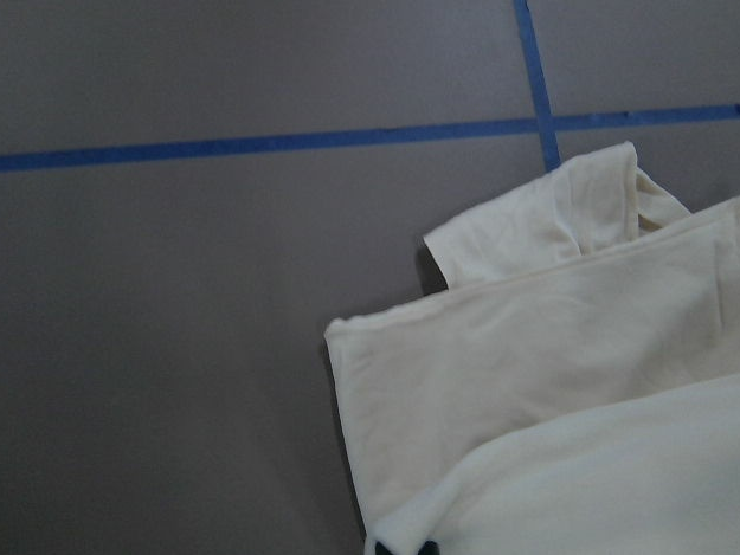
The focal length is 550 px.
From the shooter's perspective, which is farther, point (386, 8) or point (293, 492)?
point (386, 8)

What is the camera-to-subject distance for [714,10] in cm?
36.0

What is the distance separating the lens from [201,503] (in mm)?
283

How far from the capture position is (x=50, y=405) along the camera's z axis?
0.290 metres

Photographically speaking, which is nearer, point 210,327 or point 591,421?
point 591,421

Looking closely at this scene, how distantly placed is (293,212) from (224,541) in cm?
17.9

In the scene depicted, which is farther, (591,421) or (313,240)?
(313,240)

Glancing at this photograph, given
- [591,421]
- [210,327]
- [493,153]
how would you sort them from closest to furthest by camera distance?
[591,421] → [210,327] → [493,153]

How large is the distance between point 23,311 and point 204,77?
0.169m

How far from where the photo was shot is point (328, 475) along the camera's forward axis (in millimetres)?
289

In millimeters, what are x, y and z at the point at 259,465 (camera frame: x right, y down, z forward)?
(-58, 99, 288)

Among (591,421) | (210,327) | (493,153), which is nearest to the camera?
(591,421)

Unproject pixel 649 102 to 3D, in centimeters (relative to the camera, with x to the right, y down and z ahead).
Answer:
(17.5, -11.0, 34.4)

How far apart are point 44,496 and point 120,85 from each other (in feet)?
0.762

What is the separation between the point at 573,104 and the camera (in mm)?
341

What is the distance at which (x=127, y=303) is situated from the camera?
30.2cm

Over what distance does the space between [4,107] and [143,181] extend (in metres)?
0.096

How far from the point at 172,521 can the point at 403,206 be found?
0.209 metres

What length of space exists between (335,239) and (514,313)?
0.352 ft

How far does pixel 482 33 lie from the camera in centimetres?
34.7

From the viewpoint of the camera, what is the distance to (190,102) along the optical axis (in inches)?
12.91

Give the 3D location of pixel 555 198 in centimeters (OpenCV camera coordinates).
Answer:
(10.6, -4.5, 31.3)

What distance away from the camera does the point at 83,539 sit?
277 millimetres
